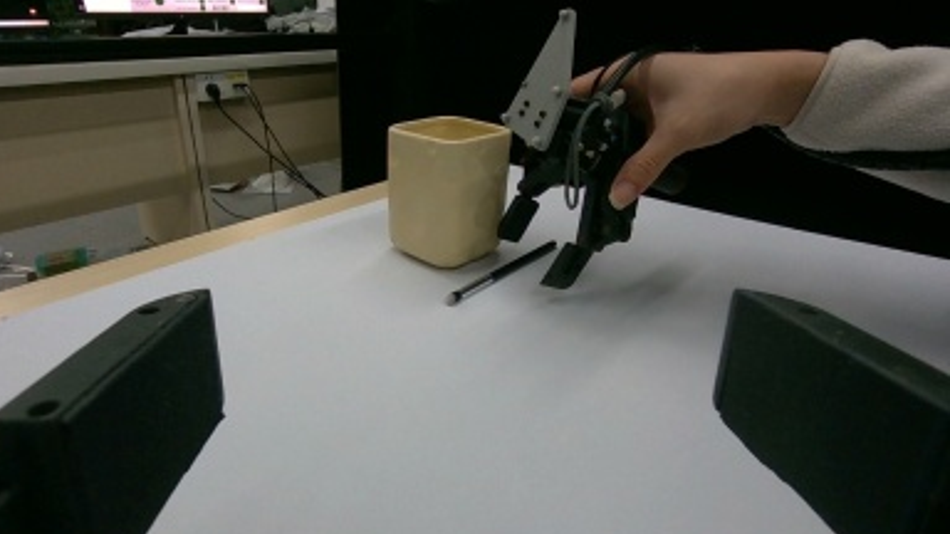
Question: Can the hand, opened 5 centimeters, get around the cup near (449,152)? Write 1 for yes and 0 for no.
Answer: 0

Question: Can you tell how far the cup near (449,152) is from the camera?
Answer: Looks like 41.7 centimeters.

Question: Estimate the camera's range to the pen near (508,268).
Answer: 46.5 centimeters from the camera.

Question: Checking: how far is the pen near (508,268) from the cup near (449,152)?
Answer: Straight line: 11.5 centimeters.

